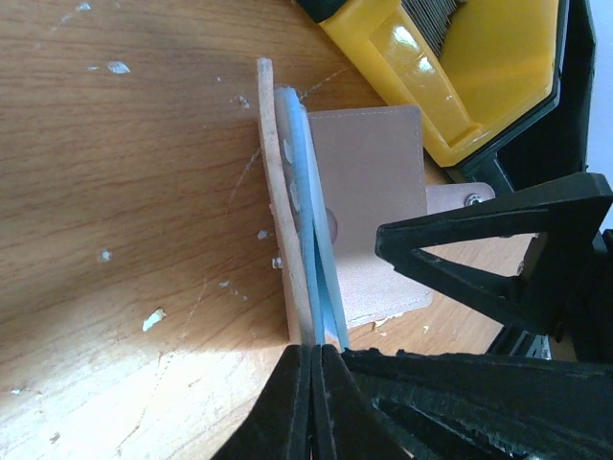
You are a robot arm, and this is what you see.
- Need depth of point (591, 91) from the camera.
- 30.1 centimeters
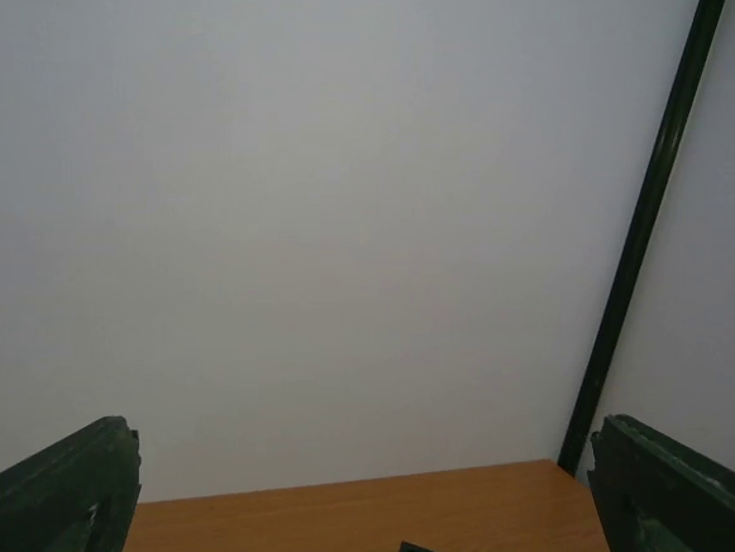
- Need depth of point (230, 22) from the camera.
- 58.2 centimeters
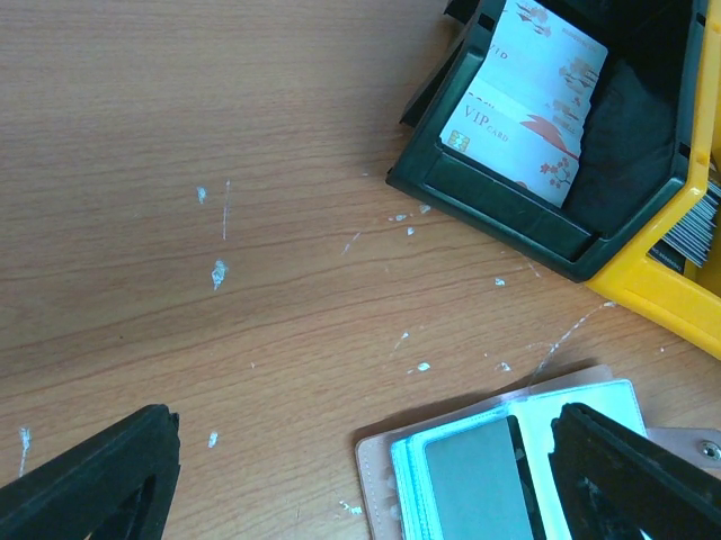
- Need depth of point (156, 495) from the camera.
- 8.6 centimeters
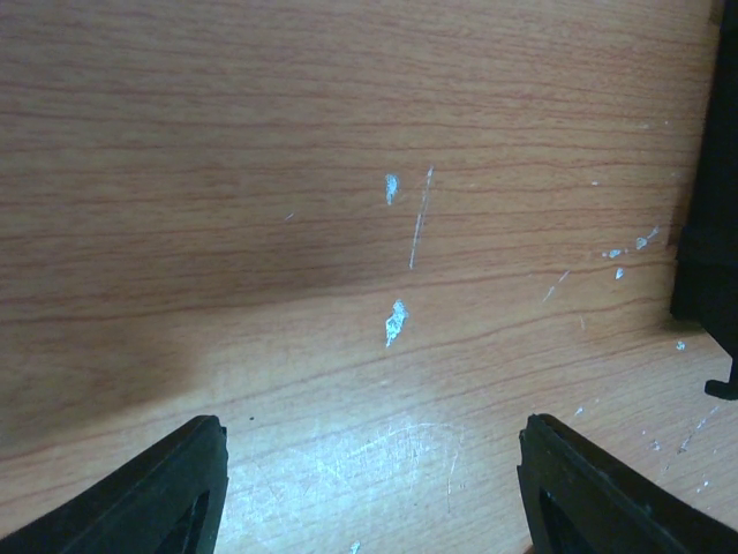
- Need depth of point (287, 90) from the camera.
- 10.9 centimeters
